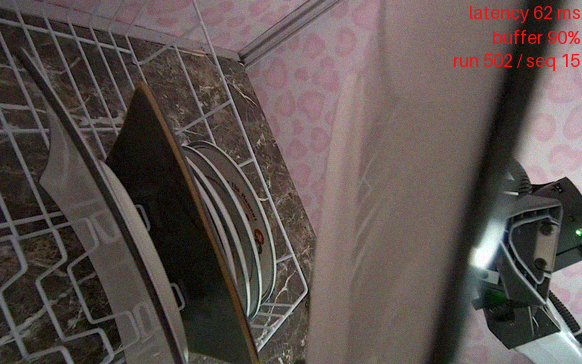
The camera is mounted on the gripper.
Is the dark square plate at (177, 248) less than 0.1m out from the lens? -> No.
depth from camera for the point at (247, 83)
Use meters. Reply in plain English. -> Looking through the camera, the point at (247, 83) is about 0.769m away.
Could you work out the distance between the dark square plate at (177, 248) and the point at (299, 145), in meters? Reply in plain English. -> The distance separating the dark square plate at (177, 248) and the point at (299, 145) is roughly 0.614m.
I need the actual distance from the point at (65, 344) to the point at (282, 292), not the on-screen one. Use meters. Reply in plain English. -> The direct distance between the point at (65, 344) and the point at (282, 292) works out to 0.354m.
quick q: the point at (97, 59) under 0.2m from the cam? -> No.
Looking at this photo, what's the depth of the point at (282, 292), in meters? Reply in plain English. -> From the viewpoint of this photo, the point at (282, 292) is 0.604m away.
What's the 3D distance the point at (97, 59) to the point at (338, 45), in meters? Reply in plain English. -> Measured point to point, the point at (97, 59) and the point at (338, 45) are 0.499m apart.
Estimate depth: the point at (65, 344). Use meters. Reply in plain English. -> Looking through the camera, the point at (65, 344) is about 0.314m away.
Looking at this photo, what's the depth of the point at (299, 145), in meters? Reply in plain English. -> The depth of the point at (299, 145) is 0.849m.
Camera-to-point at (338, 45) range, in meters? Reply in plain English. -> The distance from the camera to the point at (338, 45) is 0.755m.
